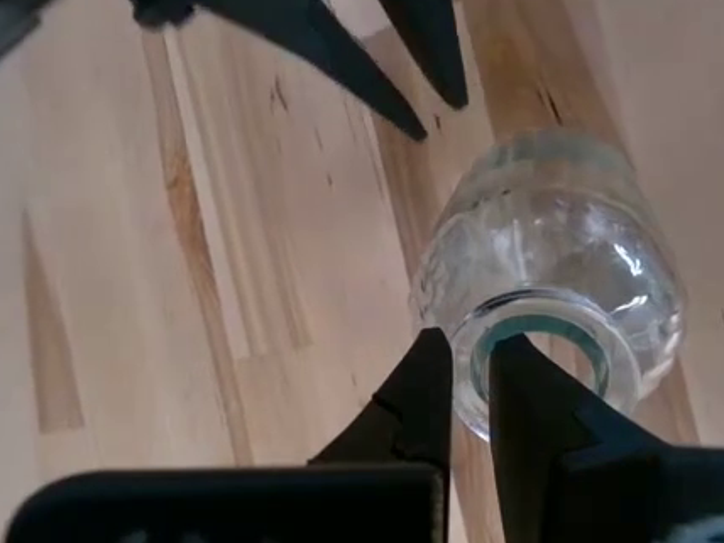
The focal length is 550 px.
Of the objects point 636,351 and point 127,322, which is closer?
point 636,351

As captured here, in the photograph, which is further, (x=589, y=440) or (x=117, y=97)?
(x=117, y=97)

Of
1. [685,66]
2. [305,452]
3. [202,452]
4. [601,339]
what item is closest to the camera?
[601,339]

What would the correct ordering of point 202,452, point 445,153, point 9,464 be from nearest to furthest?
point 445,153, point 202,452, point 9,464

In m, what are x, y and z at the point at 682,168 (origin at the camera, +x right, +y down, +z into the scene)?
(0.105, -0.034, 0.169)

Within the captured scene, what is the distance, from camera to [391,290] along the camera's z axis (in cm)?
21.4

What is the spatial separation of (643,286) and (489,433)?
0.052m

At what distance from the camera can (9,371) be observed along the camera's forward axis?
304mm

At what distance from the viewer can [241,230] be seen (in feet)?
0.788

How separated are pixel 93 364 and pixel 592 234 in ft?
0.825

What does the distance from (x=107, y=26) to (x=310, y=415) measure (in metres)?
0.202

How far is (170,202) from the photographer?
255 millimetres

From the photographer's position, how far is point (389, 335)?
8.49 inches

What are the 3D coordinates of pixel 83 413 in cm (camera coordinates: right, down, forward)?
(-13.6, 7.0, 28.4)

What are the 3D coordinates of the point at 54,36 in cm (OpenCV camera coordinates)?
(-14.8, -11.4, 27.7)

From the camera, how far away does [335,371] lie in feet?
0.742

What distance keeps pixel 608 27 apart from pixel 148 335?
0.757ft

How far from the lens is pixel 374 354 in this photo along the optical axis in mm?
219

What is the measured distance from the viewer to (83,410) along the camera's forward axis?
0.931ft

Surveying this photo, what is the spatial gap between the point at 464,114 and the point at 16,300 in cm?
24.8

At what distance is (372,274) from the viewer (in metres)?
0.217

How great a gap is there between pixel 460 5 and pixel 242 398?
18.2 centimetres

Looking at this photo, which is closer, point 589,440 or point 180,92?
point 589,440
